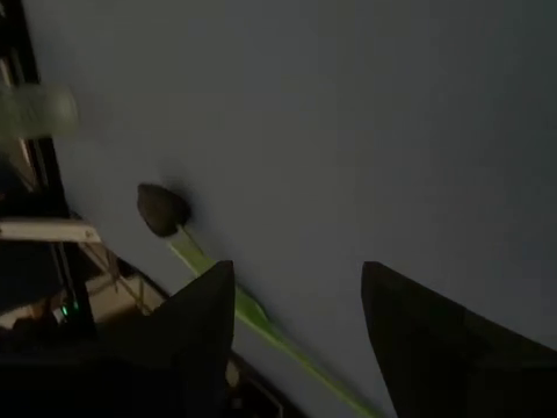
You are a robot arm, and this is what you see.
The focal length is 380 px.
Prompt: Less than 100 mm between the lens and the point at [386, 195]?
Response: No

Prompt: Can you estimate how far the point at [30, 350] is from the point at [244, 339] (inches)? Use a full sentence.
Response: The segment joining the point at [244, 339] and the point at [30, 350] has a length of 18.6 in.

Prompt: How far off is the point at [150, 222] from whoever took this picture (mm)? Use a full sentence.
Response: Measured from the camera, the point at [150, 222] is 290 mm away.

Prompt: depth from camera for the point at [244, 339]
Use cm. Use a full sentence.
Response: The range from the camera to the point at [244, 339] is 30.7 cm.

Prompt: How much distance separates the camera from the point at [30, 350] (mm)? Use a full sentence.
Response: In camera coordinates, the point at [30, 350] has a depth of 580 mm.

